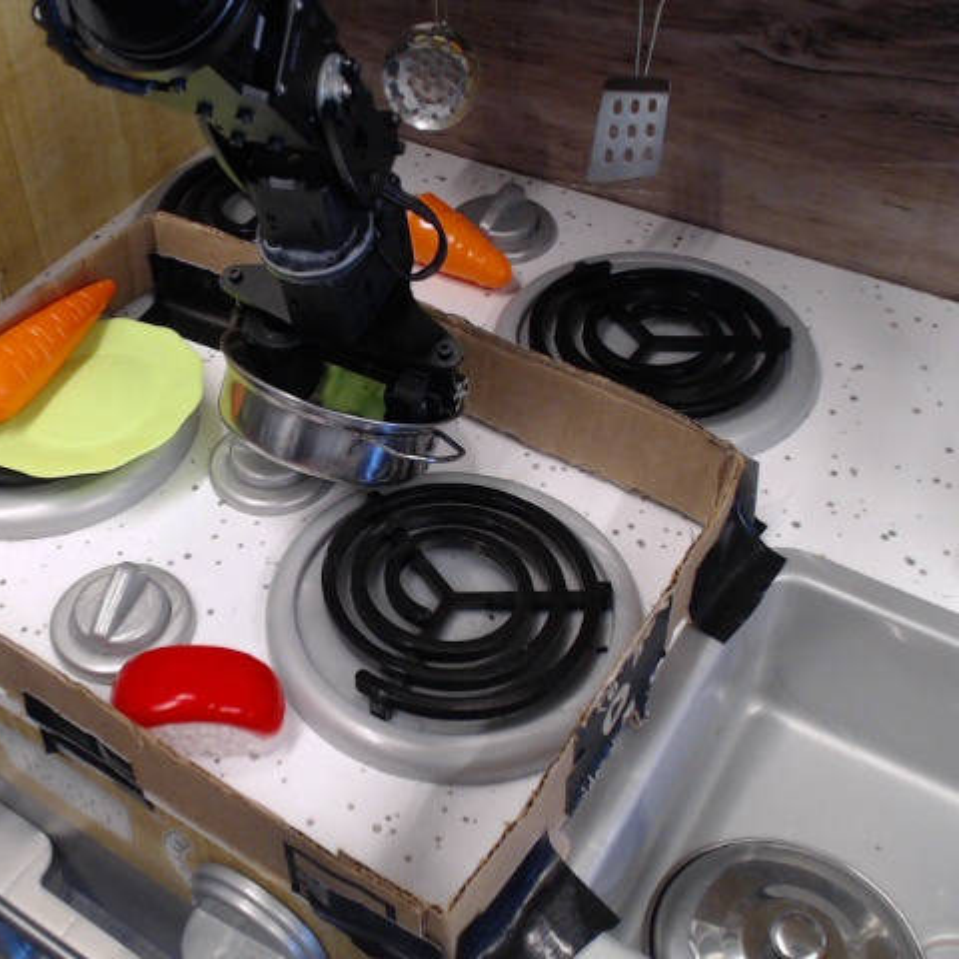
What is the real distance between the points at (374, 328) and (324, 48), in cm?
11.8
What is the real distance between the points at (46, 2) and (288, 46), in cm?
6.3
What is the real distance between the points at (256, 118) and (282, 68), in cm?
1.7
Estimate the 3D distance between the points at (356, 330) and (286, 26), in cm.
13.1
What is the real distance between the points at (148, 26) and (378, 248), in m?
0.159
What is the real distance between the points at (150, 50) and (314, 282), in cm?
13.2
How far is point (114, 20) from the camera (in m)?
0.278
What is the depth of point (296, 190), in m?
0.374
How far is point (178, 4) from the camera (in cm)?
26.8
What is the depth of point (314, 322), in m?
0.434
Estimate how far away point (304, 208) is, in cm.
38.0
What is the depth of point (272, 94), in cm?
32.0
